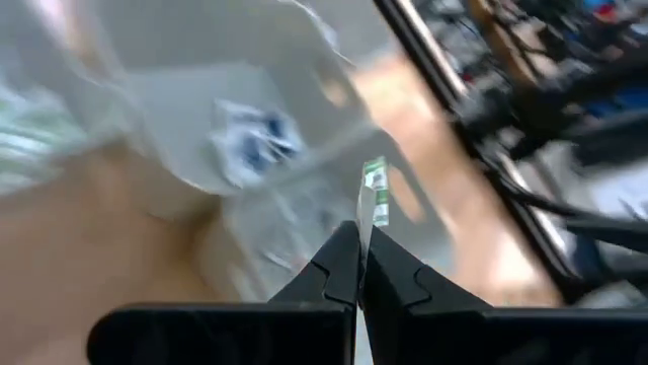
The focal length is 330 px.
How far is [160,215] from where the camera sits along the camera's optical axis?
0.732ft

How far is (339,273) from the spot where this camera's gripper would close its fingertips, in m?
0.04

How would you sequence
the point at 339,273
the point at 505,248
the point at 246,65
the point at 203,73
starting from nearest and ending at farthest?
1. the point at 339,273
2. the point at 203,73
3. the point at 246,65
4. the point at 505,248

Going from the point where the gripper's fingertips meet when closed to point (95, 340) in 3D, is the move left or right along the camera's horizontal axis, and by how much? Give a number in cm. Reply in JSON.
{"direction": "left", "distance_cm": 3.5}

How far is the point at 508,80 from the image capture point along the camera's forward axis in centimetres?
139.0

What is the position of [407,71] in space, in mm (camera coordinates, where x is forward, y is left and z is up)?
(599, -149, 208)

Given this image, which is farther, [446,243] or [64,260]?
[446,243]

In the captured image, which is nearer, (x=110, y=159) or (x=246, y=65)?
(x=110, y=159)

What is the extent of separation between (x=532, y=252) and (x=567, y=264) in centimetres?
9.4

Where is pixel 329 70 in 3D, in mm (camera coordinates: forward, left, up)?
(315, -3, 110)

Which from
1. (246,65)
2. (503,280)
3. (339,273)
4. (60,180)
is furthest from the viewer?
(503,280)

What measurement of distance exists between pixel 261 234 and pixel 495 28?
151.7cm

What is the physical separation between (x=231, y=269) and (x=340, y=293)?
0.15 metres

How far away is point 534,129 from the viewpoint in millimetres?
553

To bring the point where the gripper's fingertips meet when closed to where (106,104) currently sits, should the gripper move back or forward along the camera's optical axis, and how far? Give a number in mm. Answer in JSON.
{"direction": "forward", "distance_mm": 66}

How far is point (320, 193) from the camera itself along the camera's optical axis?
32.5 cm

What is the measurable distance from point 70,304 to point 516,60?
1617mm

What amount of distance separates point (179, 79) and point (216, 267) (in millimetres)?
169

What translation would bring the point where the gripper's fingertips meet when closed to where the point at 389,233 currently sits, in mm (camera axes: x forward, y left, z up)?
(233, -56, -32)

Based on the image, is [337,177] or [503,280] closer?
[337,177]

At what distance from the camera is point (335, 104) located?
32.1cm

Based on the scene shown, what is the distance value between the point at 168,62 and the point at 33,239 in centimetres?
16.2

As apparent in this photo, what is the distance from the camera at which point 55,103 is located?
189 mm

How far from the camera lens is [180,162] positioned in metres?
0.25

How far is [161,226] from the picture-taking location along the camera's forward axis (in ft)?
0.75

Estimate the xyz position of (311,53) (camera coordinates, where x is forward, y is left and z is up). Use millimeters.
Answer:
(319, 14, 128)

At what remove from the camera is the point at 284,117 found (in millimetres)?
330
